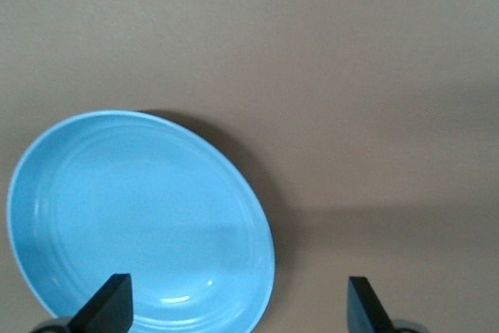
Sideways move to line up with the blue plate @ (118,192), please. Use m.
Around 0.097 meters left.
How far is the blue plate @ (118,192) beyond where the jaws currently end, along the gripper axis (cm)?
About 10.8 centimeters along the axis.
